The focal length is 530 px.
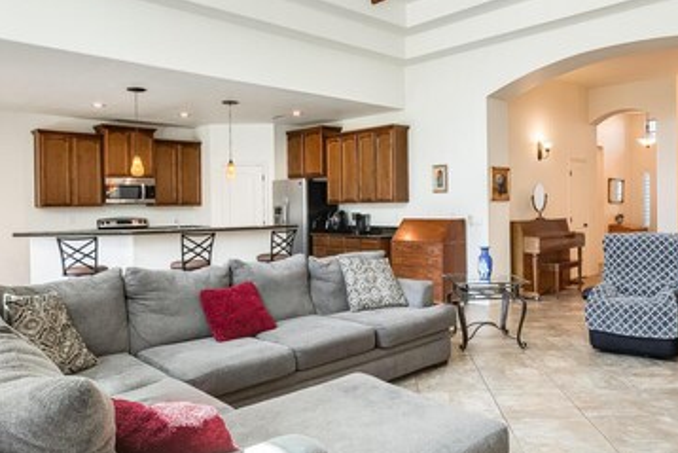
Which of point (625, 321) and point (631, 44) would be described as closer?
point (625, 321)

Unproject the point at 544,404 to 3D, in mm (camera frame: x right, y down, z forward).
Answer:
(1349, 1154, 3366)

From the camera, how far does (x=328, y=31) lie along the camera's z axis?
614cm

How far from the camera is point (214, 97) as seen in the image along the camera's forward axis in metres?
6.69

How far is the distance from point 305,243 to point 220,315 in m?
5.13

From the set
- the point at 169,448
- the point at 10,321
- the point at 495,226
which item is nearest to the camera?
the point at 169,448

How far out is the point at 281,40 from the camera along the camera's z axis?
6026 millimetres

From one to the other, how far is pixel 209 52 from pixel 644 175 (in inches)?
376

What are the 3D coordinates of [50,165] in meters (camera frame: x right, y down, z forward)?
(-4.10, -0.89, 8.02)

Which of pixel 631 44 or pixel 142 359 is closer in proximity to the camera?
pixel 142 359

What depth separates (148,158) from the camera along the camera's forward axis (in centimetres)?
877

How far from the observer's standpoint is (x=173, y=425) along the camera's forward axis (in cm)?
153

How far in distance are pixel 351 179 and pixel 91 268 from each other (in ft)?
12.1

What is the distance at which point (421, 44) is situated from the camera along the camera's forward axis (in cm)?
681

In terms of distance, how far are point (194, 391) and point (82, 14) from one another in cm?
363

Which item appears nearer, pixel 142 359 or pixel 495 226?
pixel 142 359

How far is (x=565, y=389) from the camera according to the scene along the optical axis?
11.9ft

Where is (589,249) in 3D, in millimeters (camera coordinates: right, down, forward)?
(4398, 389, 8818)

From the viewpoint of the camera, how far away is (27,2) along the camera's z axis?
4.42 meters

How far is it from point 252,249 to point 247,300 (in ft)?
11.7

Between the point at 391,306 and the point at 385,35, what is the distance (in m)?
4.00

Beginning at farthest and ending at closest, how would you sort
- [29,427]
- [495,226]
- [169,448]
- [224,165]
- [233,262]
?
[224,165]
[495,226]
[233,262]
[169,448]
[29,427]

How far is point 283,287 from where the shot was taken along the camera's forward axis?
412 centimetres
